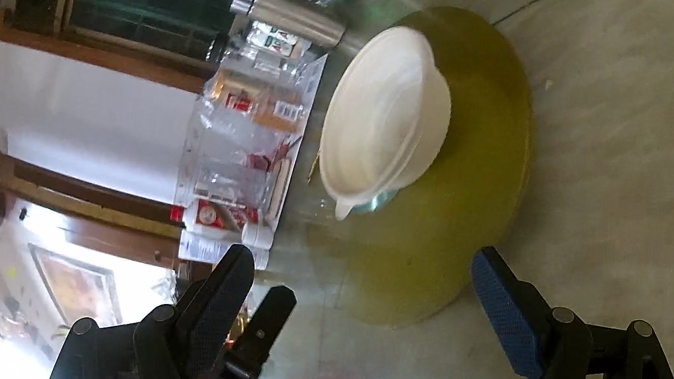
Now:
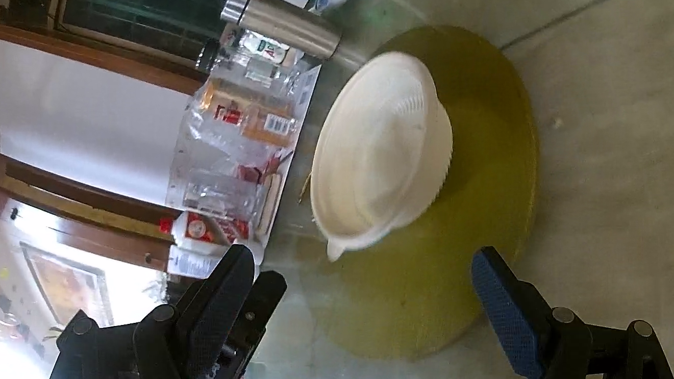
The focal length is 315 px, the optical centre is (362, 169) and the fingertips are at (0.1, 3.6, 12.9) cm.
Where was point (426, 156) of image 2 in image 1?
[425, 120]
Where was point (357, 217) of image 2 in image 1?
[364, 180]
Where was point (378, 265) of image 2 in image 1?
[384, 230]
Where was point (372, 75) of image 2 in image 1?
[375, 51]
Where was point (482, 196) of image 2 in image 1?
[479, 155]
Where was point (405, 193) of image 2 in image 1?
[407, 154]
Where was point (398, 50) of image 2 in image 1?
[399, 25]
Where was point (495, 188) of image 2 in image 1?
[491, 148]
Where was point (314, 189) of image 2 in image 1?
[323, 160]
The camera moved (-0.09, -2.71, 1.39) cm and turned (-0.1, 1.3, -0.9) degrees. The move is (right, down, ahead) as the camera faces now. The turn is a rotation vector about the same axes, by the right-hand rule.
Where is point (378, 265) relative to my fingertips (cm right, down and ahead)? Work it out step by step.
Match in image 1: (384, 230)
Lens distortion: small
With the camera's turn undone = (384, 230) rotated by (0.1, -1.3, 0.9) degrees = (376, 230)
Disparity in y = 230 - 265 = -35 px
Pixels from centre = 230 - 169 = 61 px
Depth = (focal length · move down - pixels from centre · move ahead) / disparity = (315 · (-2.71) - 61 · 1.39) / (-35) = (-853.65 - 84.79) / (-35) = -938.44 / (-35) = 26.8 cm
Right of the camera ≈ 1.4 cm
Down from the camera ≈ 8.4 cm
Offset = (right, down, depth) - fingertips = (1.4, 8.4, 26.8) - (0.1, 3.6, 12.9) = (1.3, 4.8, 13.9) cm
Is that point where the fingertips would close? no
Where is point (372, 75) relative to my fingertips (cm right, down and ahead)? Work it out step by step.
Match in image 1: (375, 51)
Lens distortion: too large to triangulate
Depth ≈ 24.9 cm
Right of the camera ≈ 0.8 cm
Down from the camera ≈ -7.7 cm
Offset = (right, down, depth) - fingertips = (0.8, -7.7, 24.9) - (0.1, 3.6, 12.9) = (0.7, -11.3, 12.0) cm
Is that point where the fingertips would close? no
